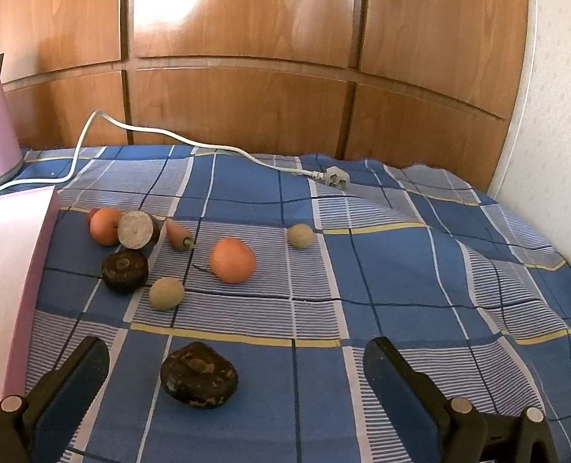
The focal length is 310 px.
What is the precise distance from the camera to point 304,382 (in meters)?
0.197

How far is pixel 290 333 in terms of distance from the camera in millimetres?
234

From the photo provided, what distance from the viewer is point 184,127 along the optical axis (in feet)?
1.661

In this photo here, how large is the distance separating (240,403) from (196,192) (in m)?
0.282

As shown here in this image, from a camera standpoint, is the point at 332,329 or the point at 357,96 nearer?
the point at 332,329

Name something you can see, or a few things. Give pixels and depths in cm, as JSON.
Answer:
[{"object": "cut pale fruit", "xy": [135, 230], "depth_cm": 25.0}, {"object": "dark wrinkled fruit", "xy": [200, 382], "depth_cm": 15.9}, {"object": "tan ball", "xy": [167, 293], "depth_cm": 22.5}]

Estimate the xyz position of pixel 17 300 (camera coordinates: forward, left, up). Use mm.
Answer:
(188, 229, -58)

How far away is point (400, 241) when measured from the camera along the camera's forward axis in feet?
1.116

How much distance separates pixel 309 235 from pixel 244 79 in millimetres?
311

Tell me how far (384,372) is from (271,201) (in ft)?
1.024

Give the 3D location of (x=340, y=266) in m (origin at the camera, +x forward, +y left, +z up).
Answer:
(0.310, -0.056, -0.035)

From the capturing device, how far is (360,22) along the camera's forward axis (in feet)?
1.407

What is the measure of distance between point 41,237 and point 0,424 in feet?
0.832

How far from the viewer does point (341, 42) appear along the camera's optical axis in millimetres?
443

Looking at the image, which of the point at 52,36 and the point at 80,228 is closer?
the point at 80,228

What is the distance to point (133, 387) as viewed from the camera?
16.8cm

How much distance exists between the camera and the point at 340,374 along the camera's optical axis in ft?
0.676

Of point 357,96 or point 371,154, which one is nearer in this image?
point 357,96
